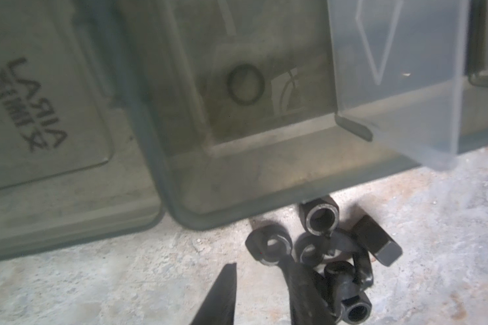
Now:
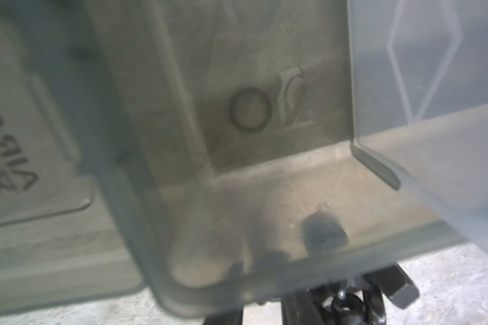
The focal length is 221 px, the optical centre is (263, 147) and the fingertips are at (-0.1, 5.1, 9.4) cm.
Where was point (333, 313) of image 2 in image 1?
[326, 276]
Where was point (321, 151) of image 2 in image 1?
[309, 122]
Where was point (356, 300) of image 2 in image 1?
[347, 264]
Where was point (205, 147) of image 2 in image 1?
[207, 119]
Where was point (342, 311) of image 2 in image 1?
[334, 273]
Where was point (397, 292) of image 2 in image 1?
[382, 249]
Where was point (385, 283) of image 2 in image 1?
[371, 243]
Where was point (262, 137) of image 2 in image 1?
[256, 109]
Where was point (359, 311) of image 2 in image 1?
[349, 272]
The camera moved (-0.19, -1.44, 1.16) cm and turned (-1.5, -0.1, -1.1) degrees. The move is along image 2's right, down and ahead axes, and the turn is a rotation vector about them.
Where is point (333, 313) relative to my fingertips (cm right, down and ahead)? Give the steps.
Same point in image 1: (326, 276)
Lens distortion: small
Corrected for the turn = (326, 276) rotated by (1.5, 0.1, 1.1) degrees = (323, 270)
Disparity in y = 270 - 313 = -43 px
Pixels from centre = 270 - 147 = 123 px
Depth = (focal length · move down - pixels from centre · move ahead) / disparity = (221 · (-1.44) - 123 · 1.16) / (-43) = (-318.24 - 142.68) / (-43) = -460.92 / (-43) = 10.7 cm
Right of the camera ≈ 3.5 cm
Down from the camera ≈ 7.5 cm
Offset = (right, down, depth) - fingertips = (3.5, 7.5, 10.7) - (-0.1, 5.1, 9.4) = (3.6, 2.4, 1.3) cm
Between the fingers? no
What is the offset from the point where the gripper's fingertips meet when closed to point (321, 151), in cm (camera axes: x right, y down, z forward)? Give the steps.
Same point in image 1: (309, 122)
Lens distortion: small
Corrected for the turn = (309, 122) rotated by (1.5, 0.1, 1.1) degrees = (310, 117)
Disparity in y = 117 - 151 = -34 px
Pixels from centre = 117 - 147 = -30 px
Depth = (focal length · move down - pixels from centre · move ahead) / disparity = (221 · (-1.44) - (-30) · 1.16) / (-34) = (-318.24 - (-34.8)) / (-34) = -283.44 / (-34) = 8.3 cm
Right of the camera = (x - centre x) · depth / focal length = (321 - 263) · 8.3 / 221 = 2.2 cm
Down from the camera = (y - centre y) · depth / focal length = (151 - 147) · 8.3 / 221 = 0.2 cm
Offset = (right, down, depth) - fingertips = (2.2, 0.2, 8.3) - (-0.1, 5.1, 9.4) = (2.3, -4.9, -1.1) cm
Between the fingers? no
